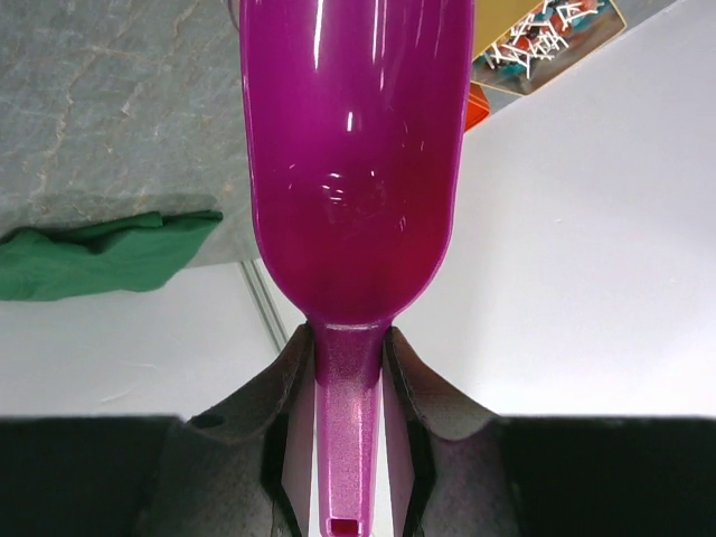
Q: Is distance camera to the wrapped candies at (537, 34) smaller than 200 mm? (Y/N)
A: N
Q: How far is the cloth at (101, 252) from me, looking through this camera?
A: 448 mm
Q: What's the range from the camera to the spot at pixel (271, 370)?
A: 100 mm
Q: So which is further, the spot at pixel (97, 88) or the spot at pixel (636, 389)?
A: the spot at pixel (636, 389)
